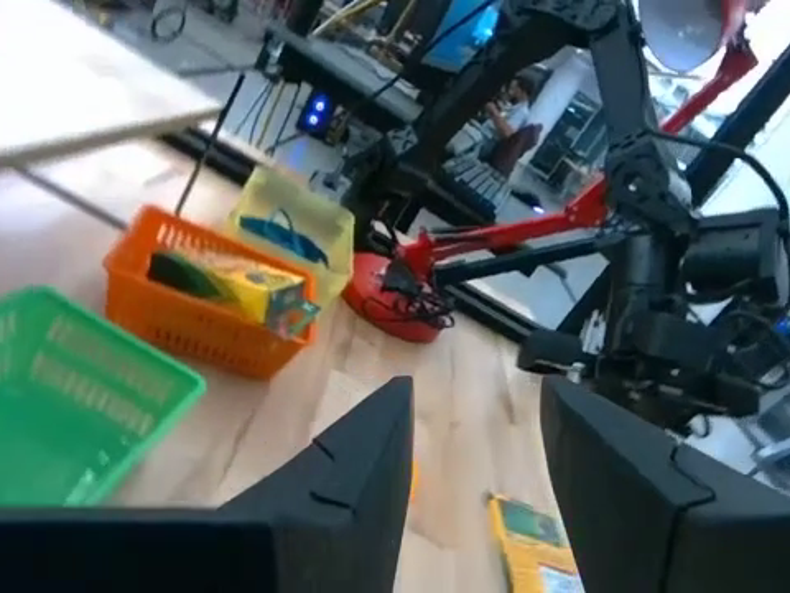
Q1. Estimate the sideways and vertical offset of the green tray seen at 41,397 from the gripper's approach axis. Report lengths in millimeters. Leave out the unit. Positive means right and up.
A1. [-237, -102]

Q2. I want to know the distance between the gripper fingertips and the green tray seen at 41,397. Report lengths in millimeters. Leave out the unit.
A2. 310

